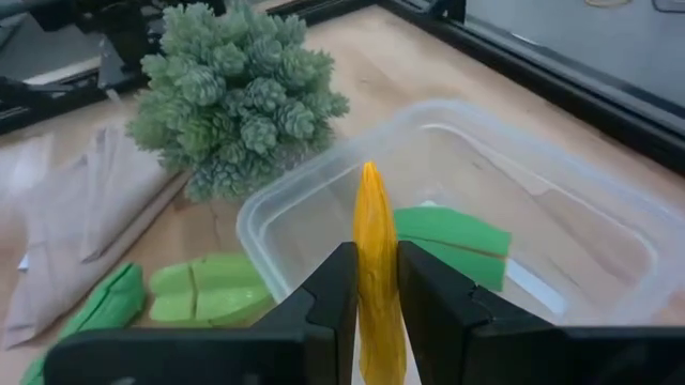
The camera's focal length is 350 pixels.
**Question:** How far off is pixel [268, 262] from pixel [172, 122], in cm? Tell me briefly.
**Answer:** I'd say 10.2 cm.

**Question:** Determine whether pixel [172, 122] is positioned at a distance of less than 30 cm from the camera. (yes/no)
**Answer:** yes

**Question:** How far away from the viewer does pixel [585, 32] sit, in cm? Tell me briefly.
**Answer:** Pixel [585, 32] sits about 202.6 cm away.

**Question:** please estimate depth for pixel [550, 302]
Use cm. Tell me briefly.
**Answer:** It's about 20.6 cm away.

